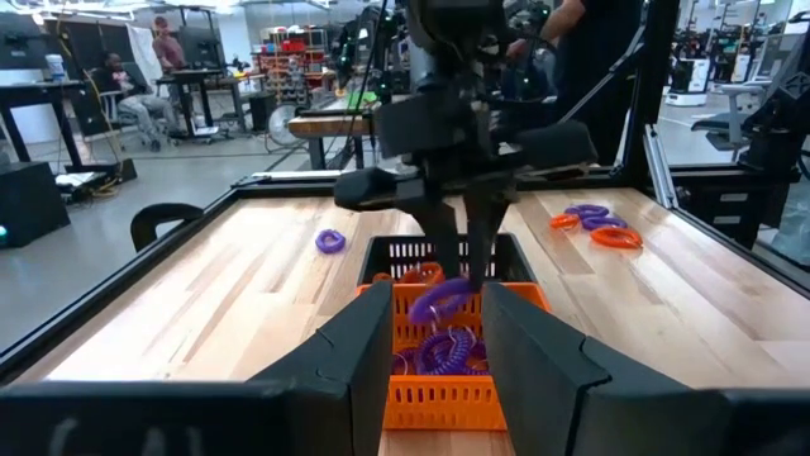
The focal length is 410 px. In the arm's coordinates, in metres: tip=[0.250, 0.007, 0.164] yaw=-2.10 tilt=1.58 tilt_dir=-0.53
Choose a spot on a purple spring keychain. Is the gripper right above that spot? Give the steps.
Purple spring keychain: pixel (443, 300)
Going straight down, the gripper lands: below the image
Offset right in the image ≈ 0.010 m
Offset up in the image ≈ 0.182 m
Image right, in the arm's axes = (cos(yaw), sin(yaw)) = (cos(-2.10), sin(-2.10)) = (-0.505, -0.863)
Image up, in the arm's axes = (-sin(yaw), cos(yaw)) = (0.863, -0.505)
Move = offset right * image right + offset up * image up = 0.010 * (-0.505, -0.863) + 0.182 * (0.863, -0.505) = (0.152, -0.101) m
Goal = tip + move = (0.250, 0.007) + (0.152, -0.101) = (0.402, -0.094) m
Distance to move = sqrt(0.152^2 + (-0.101)^2) = 0.182 m
Lined up (within 0.02 m)? 0.182 >= 0.02, so no
